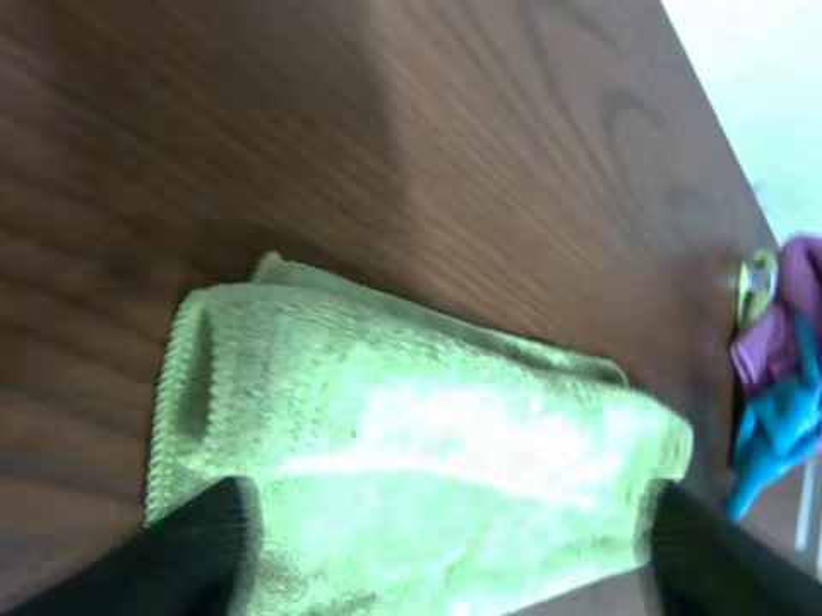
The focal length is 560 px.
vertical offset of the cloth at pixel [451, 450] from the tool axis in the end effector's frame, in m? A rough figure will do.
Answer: Down by 0.06 m
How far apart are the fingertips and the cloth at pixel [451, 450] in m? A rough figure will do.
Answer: Around 0.11 m
